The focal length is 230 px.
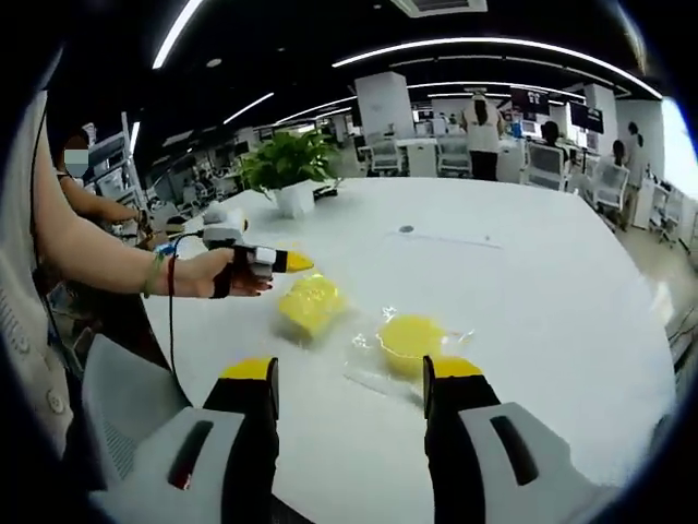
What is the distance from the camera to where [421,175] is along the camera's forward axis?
3.000 m

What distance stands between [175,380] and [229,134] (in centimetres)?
650.5

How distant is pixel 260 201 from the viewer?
129.0cm

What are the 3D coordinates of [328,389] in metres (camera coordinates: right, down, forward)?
(-0.027, 0.167, 0.258)

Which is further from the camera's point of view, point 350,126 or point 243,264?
point 350,126

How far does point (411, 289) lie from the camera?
39.4cm

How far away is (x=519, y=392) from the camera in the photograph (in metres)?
0.183

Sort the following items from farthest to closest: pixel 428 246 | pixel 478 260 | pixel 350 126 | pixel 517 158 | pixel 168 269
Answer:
pixel 350 126 → pixel 517 158 → pixel 428 246 → pixel 478 260 → pixel 168 269

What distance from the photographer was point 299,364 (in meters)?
0.299

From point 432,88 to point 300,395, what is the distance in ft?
22.524

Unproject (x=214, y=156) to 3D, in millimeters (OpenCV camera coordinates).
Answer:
(-3617, -2685, 4918)

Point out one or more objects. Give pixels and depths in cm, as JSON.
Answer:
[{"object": "round yellow silicone block", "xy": [411, 336], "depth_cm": 26.1}, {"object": "white bench", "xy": [545, 284], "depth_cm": 31.1}, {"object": "squarer yellow silicone block", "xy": [312, 300], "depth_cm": 35.7}, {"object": "potted plant", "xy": [287, 167], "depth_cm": 71.7}]

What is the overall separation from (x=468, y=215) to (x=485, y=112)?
224.4 cm

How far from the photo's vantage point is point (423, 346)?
246 mm

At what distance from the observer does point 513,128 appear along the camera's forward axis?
3.281 meters

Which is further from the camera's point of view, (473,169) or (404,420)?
(473,169)

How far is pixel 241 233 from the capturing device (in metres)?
0.342

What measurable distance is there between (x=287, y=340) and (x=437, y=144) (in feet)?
10.799
